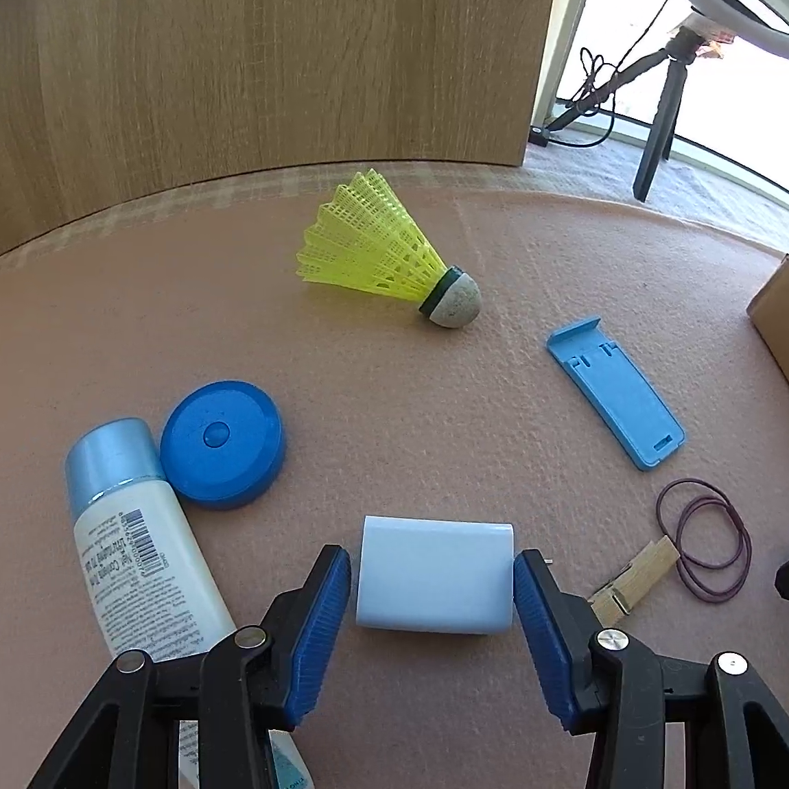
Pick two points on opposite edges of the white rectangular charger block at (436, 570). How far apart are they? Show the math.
Actual size ~ 3.4 cm
Opposite edges: (433, 633), (439, 521)
Apparent size = sqrt((439 - 433)**2 + (633 - 521)**2) = 112 px
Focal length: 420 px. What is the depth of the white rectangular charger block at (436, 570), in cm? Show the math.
Distance from the camera = focal length * actual size / apparent size = 420 * 3.4 / 112 = 12.8 cm
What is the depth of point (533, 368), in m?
0.187
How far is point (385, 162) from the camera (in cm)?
26.6
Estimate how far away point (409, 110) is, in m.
0.234
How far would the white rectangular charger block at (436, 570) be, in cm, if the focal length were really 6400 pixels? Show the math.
Distance from the camera = focal length * actual size / apparent size = 6400 * 3.4 / 112 = 194.3 cm
